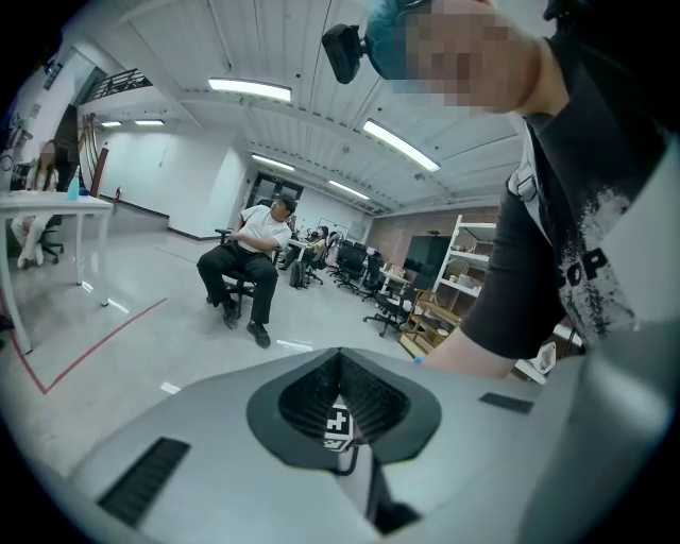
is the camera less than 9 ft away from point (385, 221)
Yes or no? No
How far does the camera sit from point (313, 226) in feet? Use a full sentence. Along the camera's viewing axis, point (313, 226) is 17 ft out.
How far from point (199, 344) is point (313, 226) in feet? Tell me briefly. Straight-line distance, point (313, 226) to point (199, 344): 16 ft.
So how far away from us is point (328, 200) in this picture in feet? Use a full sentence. The distance from the camera to point (328, 200) is 17 ft.
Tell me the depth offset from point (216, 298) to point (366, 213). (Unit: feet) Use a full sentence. Seen from the camera, point (366, 213) lies further off than point (216, 298) by about 14 ft.
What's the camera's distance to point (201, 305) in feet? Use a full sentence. The range from the camera to point (201, 305) is 4 ft.
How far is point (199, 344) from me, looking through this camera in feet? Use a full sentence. From the lens, point (199, 344) is about 3 ft away.
